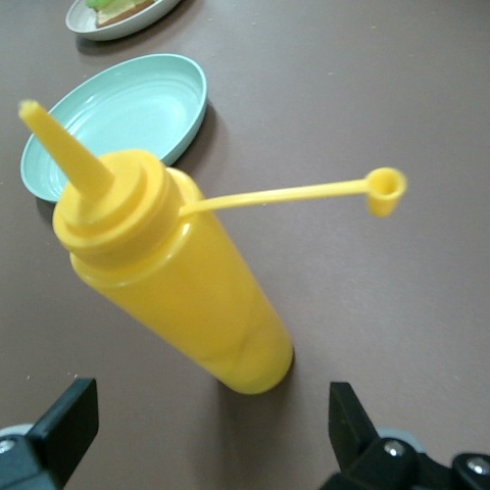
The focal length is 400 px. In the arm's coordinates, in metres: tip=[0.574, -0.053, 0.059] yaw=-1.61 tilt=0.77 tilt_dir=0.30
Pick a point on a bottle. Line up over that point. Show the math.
Bottle: at (172, 267)
Going straight down, the gripper lands at: (258, 417)
Offset right in the picture ≈ 0.012 m, ignoring height (the point only appears left of the landing spot because of the viewpoint)
Offset up in the picture ≈ 0.016 m
Picture right, in the arm's axes = (cos(yaw), sin(yaw)) = (cos(-1.61), sin(-1.61)) = (-0.039, -0.999)
Picture up, in the arm's axes = (-sin(yaw), cos(yaw)) = (0.999, -0.039)
Move = offset right × picture right + offset up × picture up = 0.012 × (-0.039, -0.999) + 0.016 × (0.999, -0.039) = (0.016, -0.013) m
Goal = tip + move = (0.574, -0.053) + (0.016, -0.013) = (0.590, -0.066) m
Length of the move = √(0.016² + (-0.013)²) = 0.021 m
Lined up before the move (within 0.02 m)? 0.021 ≥ 0.02, so no
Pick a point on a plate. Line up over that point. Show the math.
Plate: at (146, 102)
Going straight down, the gripper lands at: (258, 417)
Offset right in the picture ≈ -0.107 m
Offset up in the picture ≈ 0.314 m
Picture right, in the arm's axes = (cos(yaw), sin(yaw)) = (cos(-1.61), sin(-1.61)) = (-0.039, -0.999)
Picture up, in the arm's axes = (-sin(yaw), cos(yaw)) = (0.999, -0.039)
Move = offset right × picture right + offset up × picture up = -0.107 × (-0.039, -0.999) + 0.314 × (0.999, -0.039) = (0.318, 0.095) m
Goal = tip + move = (0.574, -0.053) + (0.318, 0.095) = (0.892, 0.042) m
Length of the move = √(0.318² + 0.095²) = 0.332 m
Lined up before the move (within 0.02 m)? 0.332 ≥ 0.02, so no
